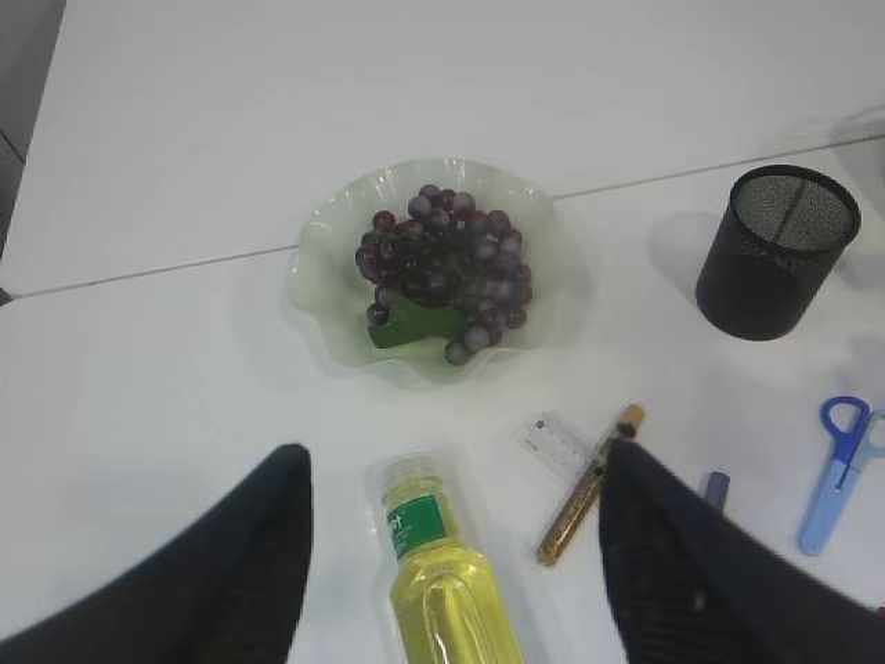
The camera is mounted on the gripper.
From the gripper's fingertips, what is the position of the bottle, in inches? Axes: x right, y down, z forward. (0.1, 5.5, 10.0)
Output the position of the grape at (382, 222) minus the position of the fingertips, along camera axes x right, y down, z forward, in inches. (-2.0, -4.0, 16.4)
